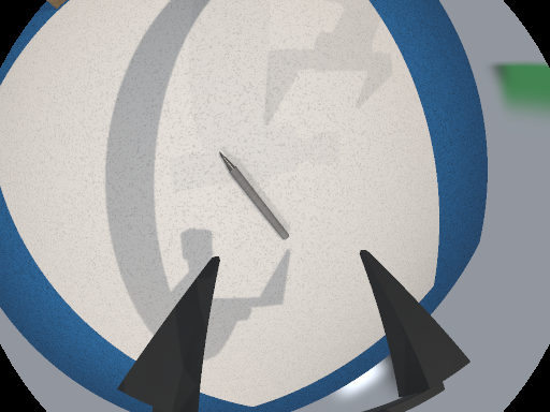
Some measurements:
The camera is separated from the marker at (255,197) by 23.8 cm.
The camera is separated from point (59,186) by 15.4 cm.
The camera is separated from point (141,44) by 14.6 cm.
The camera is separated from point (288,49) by 20.6 cm.
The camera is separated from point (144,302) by 23.9 cm.
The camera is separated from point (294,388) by 46.2 cm.
